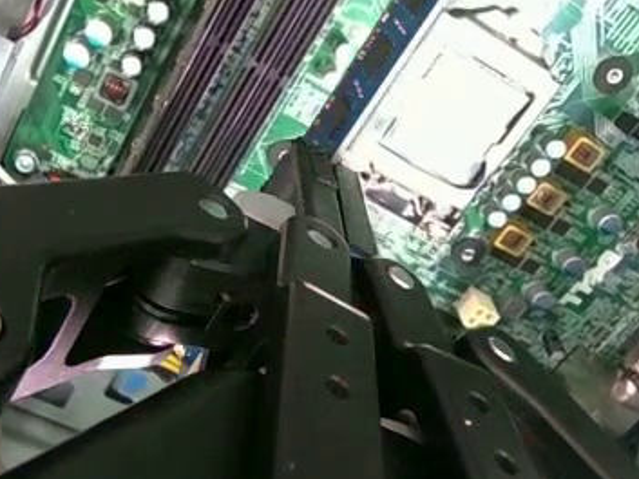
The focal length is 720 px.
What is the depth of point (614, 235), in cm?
25.2
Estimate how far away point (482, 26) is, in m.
0.214
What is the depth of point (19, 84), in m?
0.233
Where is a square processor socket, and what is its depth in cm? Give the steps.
Location: (473, 85)
Opposite edges: (403, 186), (515, 25)
Apparent size = sqrt((515 - 403)^2 + (186 - 25)^2) = 196 px
True size ≈ 5.9 cm
Distance = focal length * true size / apparent size = 720 * 5.9 / 196 = 21.7 cm
